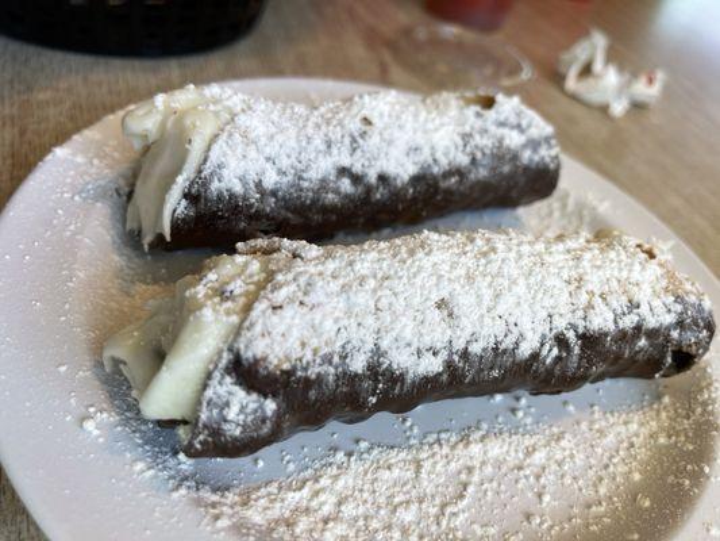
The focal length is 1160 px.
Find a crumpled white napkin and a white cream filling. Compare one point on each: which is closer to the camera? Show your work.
Crumpled white napkin: at (605, 77), depth ≈ 47.0 cm
White cream filling: at (187, 336), depth ≈ 24.7 cm
Compare the depths: 24.7 < 47.0
Closer to the camera: white cream filling
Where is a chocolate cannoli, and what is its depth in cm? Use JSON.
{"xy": [400, 329], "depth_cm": 26.1}
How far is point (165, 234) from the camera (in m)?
0.291
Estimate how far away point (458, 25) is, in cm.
50.6
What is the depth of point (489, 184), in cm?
33.6
